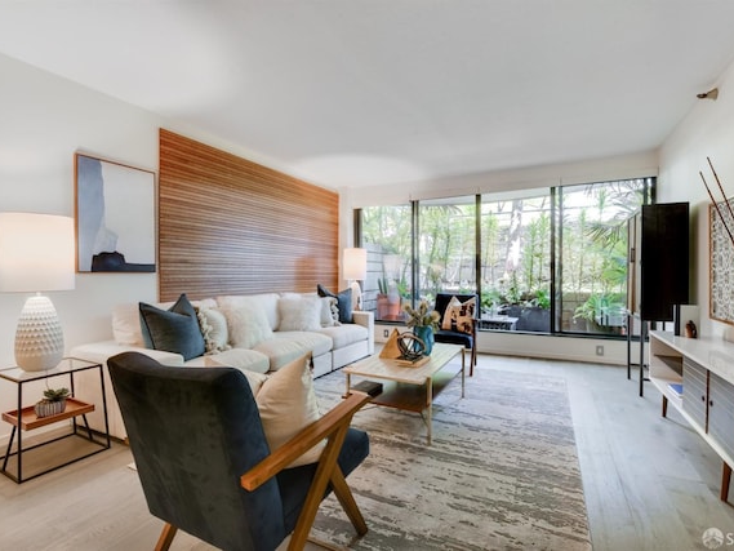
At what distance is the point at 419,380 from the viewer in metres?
2.45

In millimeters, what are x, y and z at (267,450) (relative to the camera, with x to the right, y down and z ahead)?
(-304, 540, 1135)

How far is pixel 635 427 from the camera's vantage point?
2580 millimetres

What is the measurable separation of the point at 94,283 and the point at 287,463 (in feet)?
8.42

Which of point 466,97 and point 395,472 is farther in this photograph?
point 466,97

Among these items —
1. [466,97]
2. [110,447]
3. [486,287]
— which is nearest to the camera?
[110,447]

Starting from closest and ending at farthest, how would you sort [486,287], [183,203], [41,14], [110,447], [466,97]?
1. [41,14]
2. [110,447]
3. [466,97]
4. [183,203]
5. [486,287]

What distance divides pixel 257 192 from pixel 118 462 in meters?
2.92

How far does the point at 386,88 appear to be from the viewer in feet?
8.92

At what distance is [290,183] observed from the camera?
4.78m

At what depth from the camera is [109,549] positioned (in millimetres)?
1537

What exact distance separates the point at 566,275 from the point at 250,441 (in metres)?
4.55

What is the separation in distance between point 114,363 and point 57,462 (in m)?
1.71

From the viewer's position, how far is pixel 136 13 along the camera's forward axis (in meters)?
1.97

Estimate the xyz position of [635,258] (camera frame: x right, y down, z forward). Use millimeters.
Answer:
(2613, -164, 3485)

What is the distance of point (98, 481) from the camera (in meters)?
2.03

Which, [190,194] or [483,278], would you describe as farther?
[483,278]

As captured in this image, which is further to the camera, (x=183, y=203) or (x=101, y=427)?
(x=183, y=203)

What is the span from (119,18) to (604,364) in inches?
208

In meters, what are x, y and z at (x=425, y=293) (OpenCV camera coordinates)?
(0.89, 0.27, 5.54)

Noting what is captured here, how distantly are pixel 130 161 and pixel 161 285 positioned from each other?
41.5 inches

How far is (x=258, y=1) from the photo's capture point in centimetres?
188

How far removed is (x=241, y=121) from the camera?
339 cm
